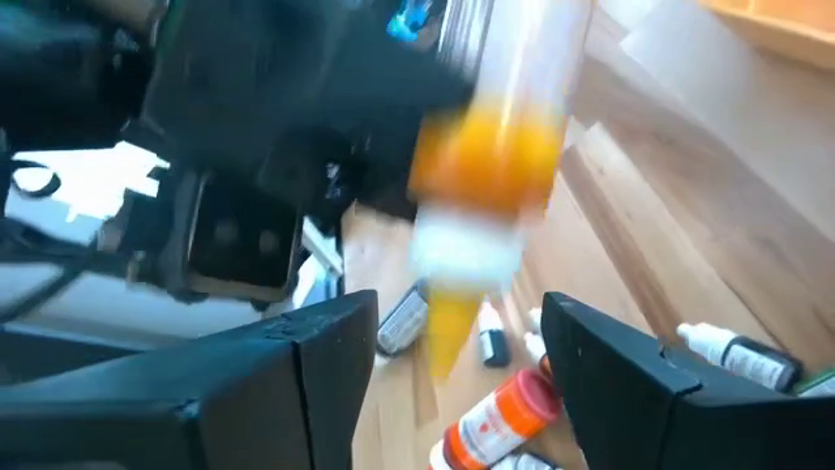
does the bottle @ (732,351) fall within 4 in of gripper tips No
